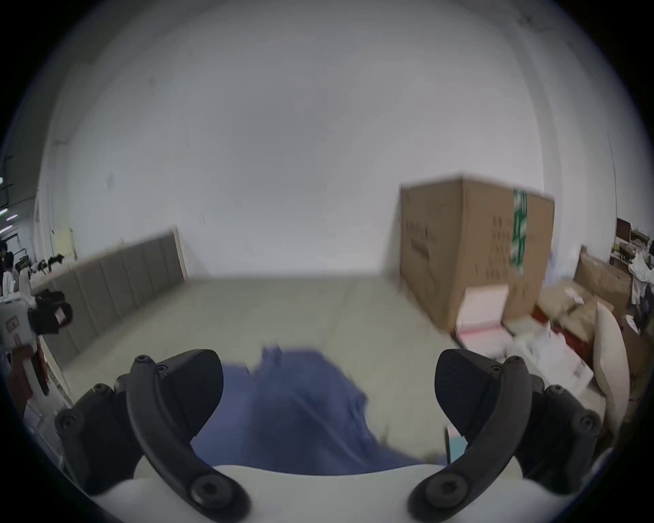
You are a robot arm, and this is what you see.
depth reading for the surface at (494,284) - 478 mm
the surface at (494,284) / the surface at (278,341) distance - 742 mm
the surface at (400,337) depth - 571 mm
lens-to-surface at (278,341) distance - 593 mm
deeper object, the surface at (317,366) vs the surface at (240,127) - The surface at (240,127)
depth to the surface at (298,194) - 1017 mm
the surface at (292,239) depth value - 1101 mm
